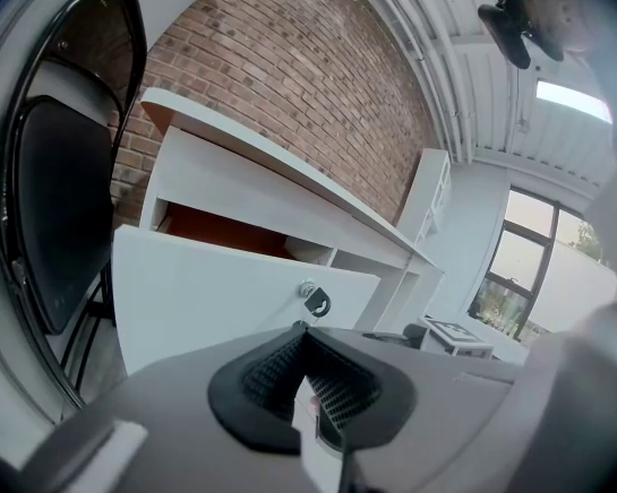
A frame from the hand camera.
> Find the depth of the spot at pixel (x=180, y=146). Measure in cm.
That's 14.1 cm.
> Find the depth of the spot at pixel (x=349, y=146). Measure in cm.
That's 99.5 cm.
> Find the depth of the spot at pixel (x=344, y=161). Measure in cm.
That's 102.1 cm.
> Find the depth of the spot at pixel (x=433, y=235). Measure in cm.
That's 233.6 cm.
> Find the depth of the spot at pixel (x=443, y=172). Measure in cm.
That's 141.8 cm.
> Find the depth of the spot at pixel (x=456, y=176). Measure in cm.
That's 217.5 cm.
